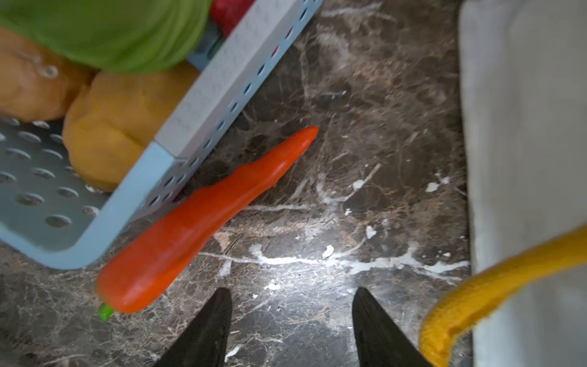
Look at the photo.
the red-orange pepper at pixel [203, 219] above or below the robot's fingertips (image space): Above.
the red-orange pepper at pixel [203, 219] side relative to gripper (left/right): Left.
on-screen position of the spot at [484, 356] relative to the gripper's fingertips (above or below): Below.
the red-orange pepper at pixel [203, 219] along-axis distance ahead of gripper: 4.0 centimeters.
